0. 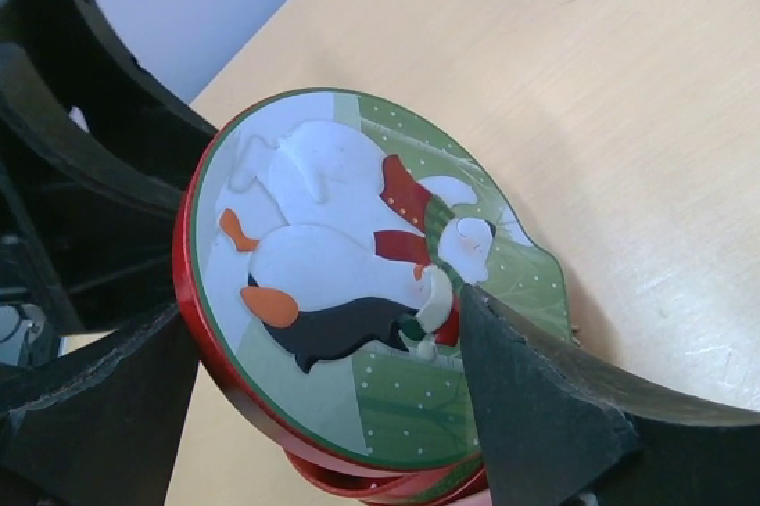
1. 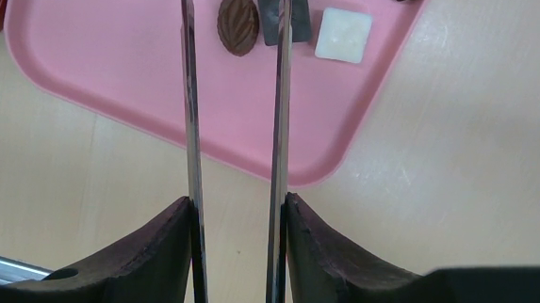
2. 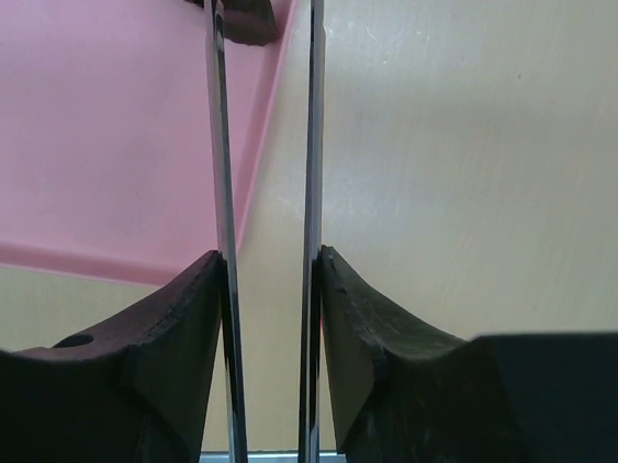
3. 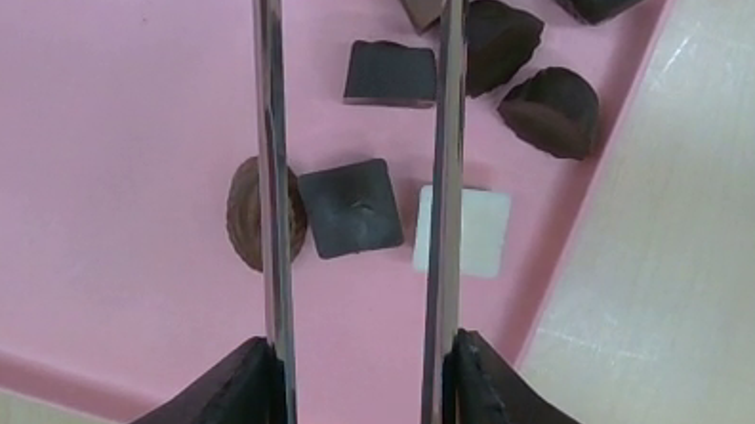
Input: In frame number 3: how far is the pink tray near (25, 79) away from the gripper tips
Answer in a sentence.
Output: The distance separating the pink tray near (25, 79) from the fingertips is 0.150 metres.
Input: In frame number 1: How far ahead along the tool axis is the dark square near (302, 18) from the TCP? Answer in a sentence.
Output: For the fingertips to be even with the dark square near (302, 18), the arm must advance 0.105 metres.
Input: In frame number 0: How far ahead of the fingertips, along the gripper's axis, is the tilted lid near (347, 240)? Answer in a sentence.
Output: The gripper's remaining advance to be level with the tilted lid near (347, 240) is 0.008 metres.
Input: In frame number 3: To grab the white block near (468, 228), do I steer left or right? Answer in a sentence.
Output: Measured against the claw, the white block near (468, 228) lies right.
